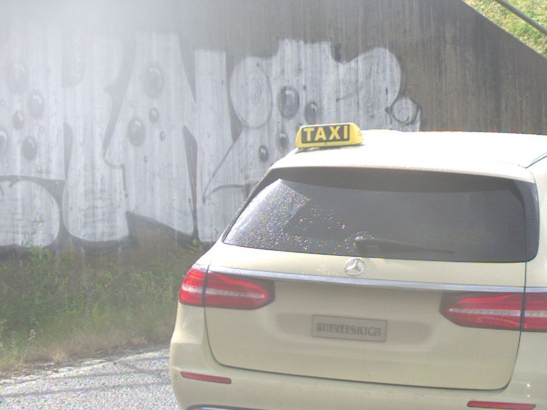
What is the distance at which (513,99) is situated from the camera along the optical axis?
61.7 ft

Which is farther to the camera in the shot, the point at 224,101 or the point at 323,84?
the point at 323,84

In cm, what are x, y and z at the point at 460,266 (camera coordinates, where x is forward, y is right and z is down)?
(631, 68, 22)

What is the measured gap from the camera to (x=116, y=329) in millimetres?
11941

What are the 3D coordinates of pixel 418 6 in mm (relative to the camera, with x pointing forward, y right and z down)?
(17774, 1498, -2036)

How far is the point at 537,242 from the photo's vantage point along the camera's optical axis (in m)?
6.27

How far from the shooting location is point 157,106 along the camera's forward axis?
14.9 m

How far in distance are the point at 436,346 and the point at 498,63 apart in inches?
498

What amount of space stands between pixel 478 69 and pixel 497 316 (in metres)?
12.4

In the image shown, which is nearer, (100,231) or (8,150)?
(8,150)

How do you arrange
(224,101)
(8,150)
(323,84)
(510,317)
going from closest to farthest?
1. (510,317)
2. (8,150)
3. (224,101)
4. (323,84)

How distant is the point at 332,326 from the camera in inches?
253

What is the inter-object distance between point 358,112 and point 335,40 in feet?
2.46

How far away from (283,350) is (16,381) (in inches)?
144

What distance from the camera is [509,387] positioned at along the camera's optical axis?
6220 mm

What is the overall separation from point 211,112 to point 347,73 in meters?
1.98

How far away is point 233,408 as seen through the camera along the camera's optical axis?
6567 mm

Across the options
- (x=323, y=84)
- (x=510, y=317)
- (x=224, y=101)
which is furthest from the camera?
(x=323, y=84)

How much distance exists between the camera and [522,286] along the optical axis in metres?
6.25

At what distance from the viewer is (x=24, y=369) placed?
10.1 meters

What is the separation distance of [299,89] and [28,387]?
714 cm

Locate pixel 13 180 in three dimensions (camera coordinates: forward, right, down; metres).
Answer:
(13.42, -2.03, -0.19)

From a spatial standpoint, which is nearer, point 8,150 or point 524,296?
point 524,296
